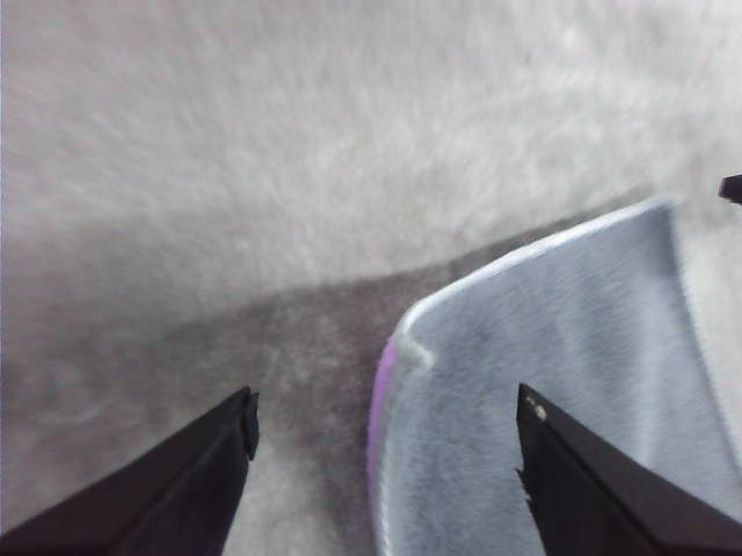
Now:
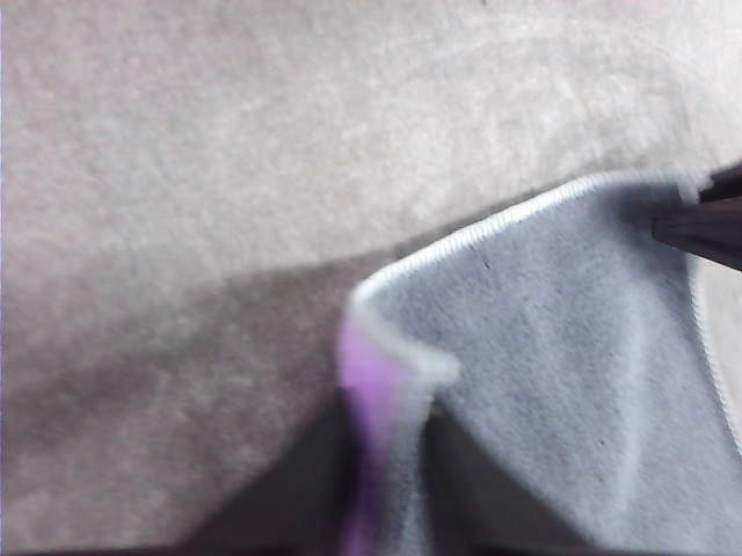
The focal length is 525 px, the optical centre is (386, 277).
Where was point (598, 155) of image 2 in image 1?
[620, 193]
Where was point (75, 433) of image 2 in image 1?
[215, 391]
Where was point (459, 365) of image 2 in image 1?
[499, 365]
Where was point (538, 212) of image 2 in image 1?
[569, 241]
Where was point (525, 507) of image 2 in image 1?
on the gripper
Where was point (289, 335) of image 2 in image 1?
[367, 328]
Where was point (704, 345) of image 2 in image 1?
[709, 366]
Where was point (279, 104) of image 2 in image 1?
[365, 142]
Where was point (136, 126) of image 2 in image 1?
[262, 157]
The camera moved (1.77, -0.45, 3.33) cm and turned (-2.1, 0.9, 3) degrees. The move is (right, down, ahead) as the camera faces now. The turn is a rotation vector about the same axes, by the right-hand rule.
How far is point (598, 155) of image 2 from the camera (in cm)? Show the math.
Match in image 1: (620, 193)
Lens distortion: small
Without the rotation = (620, 193) rotated by (2.1, -0.9, -3) degrees = (607, 162)
Disparity in x = 607 - 598 = 9 px, too small to triangulate
Depth ≈ 23.6 cm
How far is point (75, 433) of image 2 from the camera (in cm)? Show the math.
Match in image 1: (215, 391)
Lens distortion: small
Without the rotation = (215, 391) rotated by (2.1, -0.9, -3) degrees = (213, 380)
Disparity in x = 213 - 75 = 138 px
Pixels from centre = 213 - 386 = -173 px
Depth = (focal length * move right - pixels from centre * move ahead) / disparity = (525 * 1.77 - (-173) * 3.33) / 138 = (929.25 - (-576.09)) / 138 = 1505.34 / 138 = 10.9 cm
